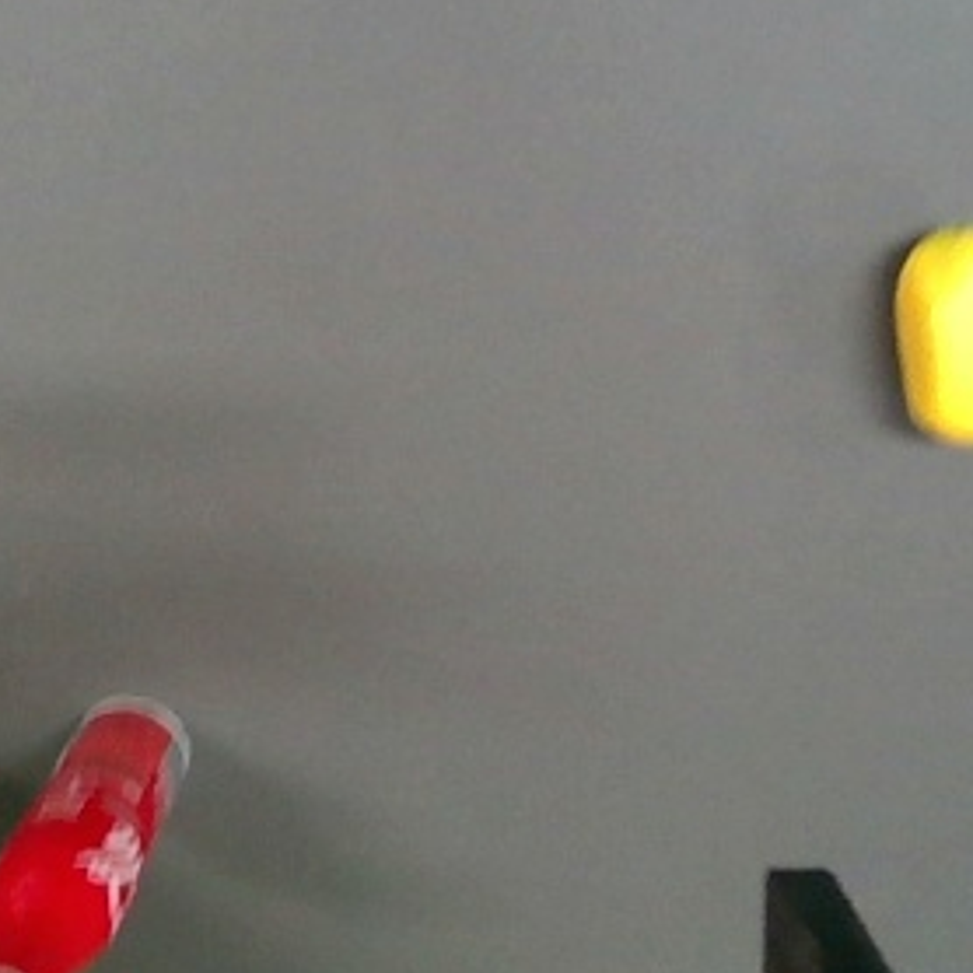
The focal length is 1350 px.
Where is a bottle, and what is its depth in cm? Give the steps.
Location: (57, 887)
Endpoints: (2, 856), (118, 928)
Span in pixels = √((118 - 2)² + (928 - 856)²) = 137 px
True span ≈ 5.1 cm
Depth = focal length · true span / span in pixels = 1350 · 5.1 / 137 = 50.3 cm
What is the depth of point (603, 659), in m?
0.581
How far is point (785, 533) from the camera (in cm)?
56.1
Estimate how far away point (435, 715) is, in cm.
59.3
